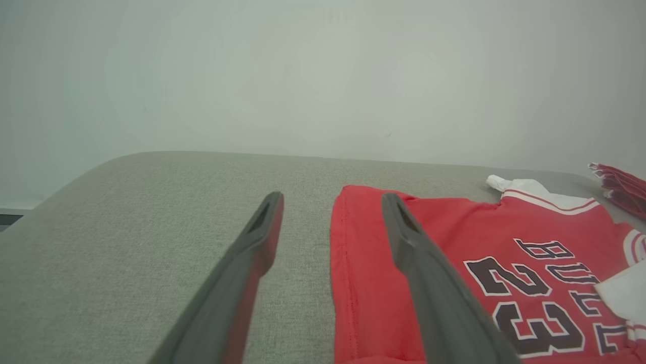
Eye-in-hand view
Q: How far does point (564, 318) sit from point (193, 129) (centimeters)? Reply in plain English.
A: Going straight from point (193, 129) to point (564, 318) covers 70.3 cm.
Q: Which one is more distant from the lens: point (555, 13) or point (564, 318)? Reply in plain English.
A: Comparing how far point (555, 13) and point (564, 318) are from the camera, the farther is point (555, 13).
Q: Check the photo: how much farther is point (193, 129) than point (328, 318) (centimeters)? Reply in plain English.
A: The depth of point (193, 129) minus the depth of point (328, 318) comes out to 39.6 cm.
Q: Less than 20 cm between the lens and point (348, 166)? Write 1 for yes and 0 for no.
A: 0
